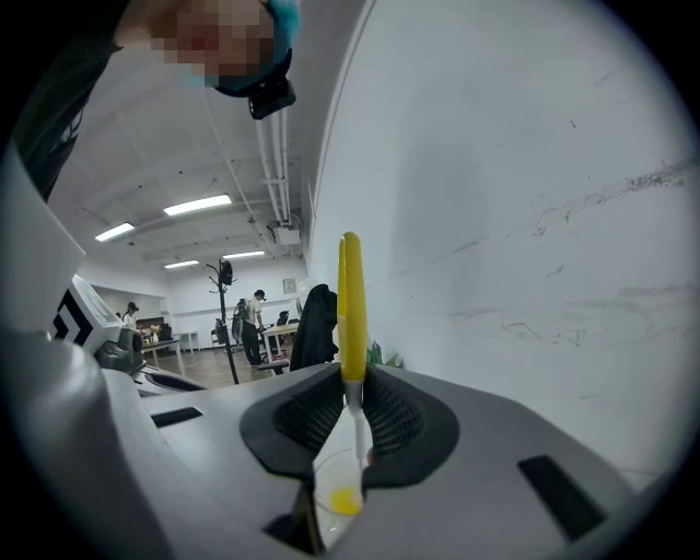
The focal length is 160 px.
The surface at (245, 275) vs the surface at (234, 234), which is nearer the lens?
The surface at (234, 234)
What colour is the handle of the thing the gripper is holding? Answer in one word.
Yellow
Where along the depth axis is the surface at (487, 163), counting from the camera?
166 millimeters
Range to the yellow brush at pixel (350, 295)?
95 millimeters
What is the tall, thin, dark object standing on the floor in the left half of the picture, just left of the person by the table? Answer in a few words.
A black coat stand
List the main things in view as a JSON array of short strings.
["gripper", "yellow-handled tool", "coat stand", "people", "tables", "ceiling lights", "white wall", "green plant", "pipes"]
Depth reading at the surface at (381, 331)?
594 millimeters
